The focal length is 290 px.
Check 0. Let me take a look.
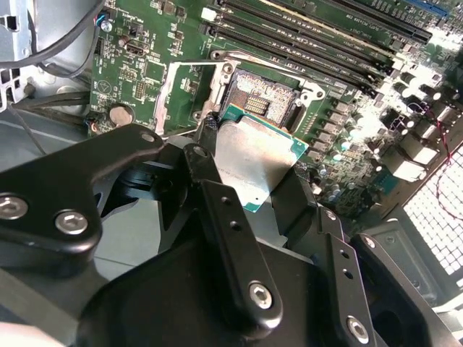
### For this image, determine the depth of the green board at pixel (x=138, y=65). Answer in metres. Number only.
0.238

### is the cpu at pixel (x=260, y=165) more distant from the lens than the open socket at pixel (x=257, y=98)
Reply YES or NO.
NO

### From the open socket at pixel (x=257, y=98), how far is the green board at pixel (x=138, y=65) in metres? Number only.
0.104

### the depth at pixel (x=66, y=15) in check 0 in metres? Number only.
0.229

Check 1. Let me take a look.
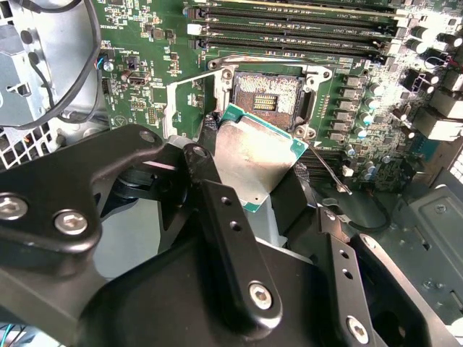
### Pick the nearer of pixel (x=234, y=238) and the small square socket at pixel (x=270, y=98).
pixel (x=234, y=238)

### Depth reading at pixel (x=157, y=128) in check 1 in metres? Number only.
0.272

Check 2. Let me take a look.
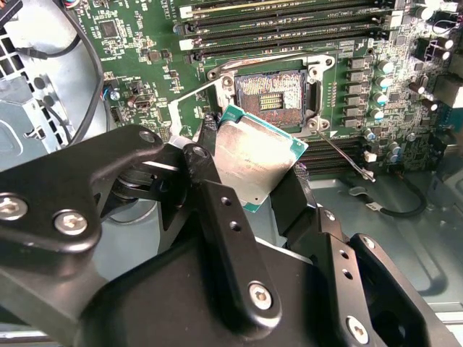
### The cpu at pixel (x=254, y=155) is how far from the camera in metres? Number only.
0.144

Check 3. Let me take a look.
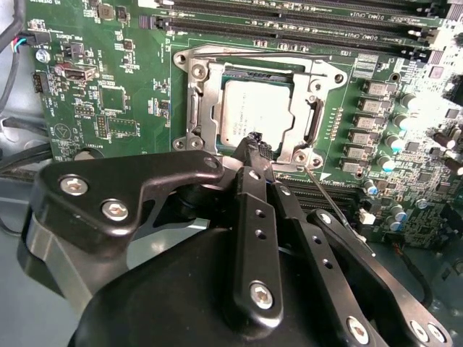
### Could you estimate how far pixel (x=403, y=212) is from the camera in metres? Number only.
0.200

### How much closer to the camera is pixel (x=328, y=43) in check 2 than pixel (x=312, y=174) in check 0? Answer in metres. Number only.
0.073

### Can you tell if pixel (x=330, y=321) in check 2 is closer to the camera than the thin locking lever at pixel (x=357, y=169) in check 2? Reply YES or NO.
YES

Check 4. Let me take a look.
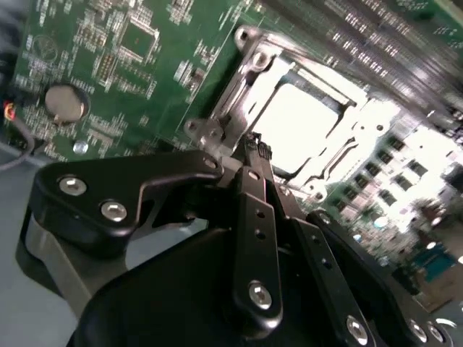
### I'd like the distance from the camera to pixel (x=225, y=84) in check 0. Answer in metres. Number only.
0.242

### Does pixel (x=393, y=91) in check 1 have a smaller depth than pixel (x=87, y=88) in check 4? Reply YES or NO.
NO

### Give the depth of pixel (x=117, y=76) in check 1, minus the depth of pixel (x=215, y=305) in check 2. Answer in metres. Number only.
0.180

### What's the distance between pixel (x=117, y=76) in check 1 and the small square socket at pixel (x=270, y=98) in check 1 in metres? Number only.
0.133

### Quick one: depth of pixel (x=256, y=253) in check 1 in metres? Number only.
0.074

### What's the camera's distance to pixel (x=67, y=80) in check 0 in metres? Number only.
0.264

